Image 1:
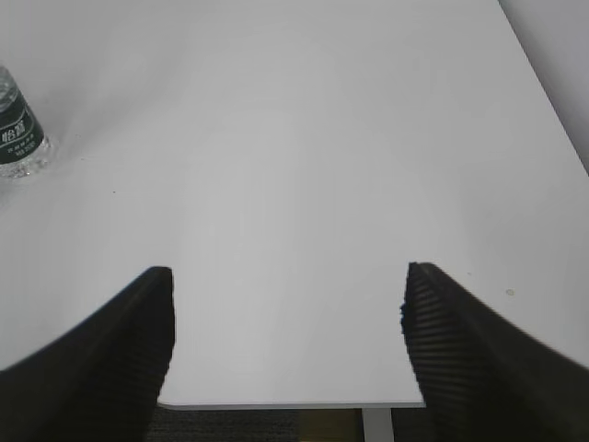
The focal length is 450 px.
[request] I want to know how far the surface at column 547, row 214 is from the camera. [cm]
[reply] Along the camera's viewing axis, the surface at column 547, row 214 is 43.9 cm out.
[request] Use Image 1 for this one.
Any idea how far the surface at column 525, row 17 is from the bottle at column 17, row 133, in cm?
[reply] The bottle at column 17, row 133 lies at a distance from the surface at column 525, row 17 of about 64.2 cm.
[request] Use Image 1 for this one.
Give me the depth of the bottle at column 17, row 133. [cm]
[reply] The bottle at column 17, row 133 has a depth from the camera of 40.6 cm.
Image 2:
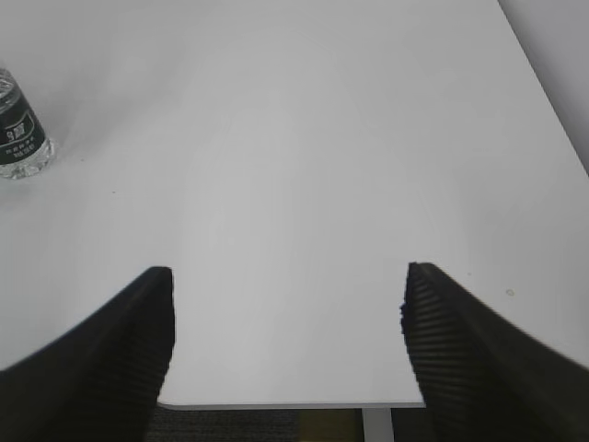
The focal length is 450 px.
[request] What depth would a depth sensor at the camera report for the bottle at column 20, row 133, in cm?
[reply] Relative to the camera, the bottle at column 20, row 133 sits at a depth of 41.0 cm.
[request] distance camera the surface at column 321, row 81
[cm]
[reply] The depth of the surface at column 321, row 81 is 54.9 cm.
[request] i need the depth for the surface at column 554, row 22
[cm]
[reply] Along the camera's viewing axis, the surface at column 554, row 22 is 57.5 cm out.
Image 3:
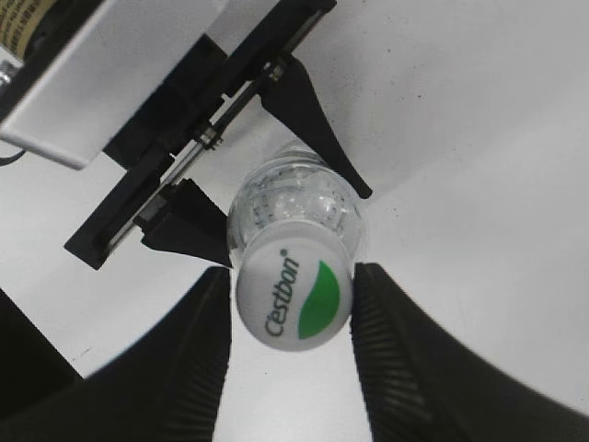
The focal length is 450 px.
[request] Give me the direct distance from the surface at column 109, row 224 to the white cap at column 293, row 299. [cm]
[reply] The segment joining the surface at column 109, row 224 and the white cap at column 293, row 299 has a length of 12.2 cm.
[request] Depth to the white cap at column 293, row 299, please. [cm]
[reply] From where the picture was taken, the white cap at column 293, row 299 is about 11.1 cm away.
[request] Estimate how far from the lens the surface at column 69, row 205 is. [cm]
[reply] The surface at column 69, row 205 is at a depth of 29.6 cm.
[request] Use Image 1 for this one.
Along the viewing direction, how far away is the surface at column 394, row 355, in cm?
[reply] The distance between the lens and the surface at column 394, row 355 is 35.3 cm.
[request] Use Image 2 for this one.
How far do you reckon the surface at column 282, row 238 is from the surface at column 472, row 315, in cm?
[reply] Taking depth into account, the surface at column 282, row 238 and the surface at column 472, row 315 are 32.8 cm apart.
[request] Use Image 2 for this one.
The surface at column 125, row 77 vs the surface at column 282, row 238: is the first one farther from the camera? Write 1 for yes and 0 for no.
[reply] 1
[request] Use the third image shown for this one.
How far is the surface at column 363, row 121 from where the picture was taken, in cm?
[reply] The surface at column 363, row 121 has a depth from the camera of 27.7 cm.
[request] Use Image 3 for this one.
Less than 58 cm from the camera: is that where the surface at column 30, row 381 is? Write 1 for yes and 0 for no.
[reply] 1
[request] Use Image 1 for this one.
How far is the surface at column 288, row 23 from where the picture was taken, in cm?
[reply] The surface at column 288, row 23 is at a depth of 61.6 cm.
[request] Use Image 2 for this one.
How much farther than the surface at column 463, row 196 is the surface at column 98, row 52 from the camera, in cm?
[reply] Along the optical axis, the surface at column 98, row 52 is offset behind the surface at column 463, row 196 by 11.7 cm.
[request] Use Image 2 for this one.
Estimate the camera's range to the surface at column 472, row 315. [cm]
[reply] The camera is separated from the surface at column 472, row 315 by 9.0 cm.
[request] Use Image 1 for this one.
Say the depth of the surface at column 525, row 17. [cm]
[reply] Looking through the camera, the surface at column 525, row 17 is about 63.5 cm away.
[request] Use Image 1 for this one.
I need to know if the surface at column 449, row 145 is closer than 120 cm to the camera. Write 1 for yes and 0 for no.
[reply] 1
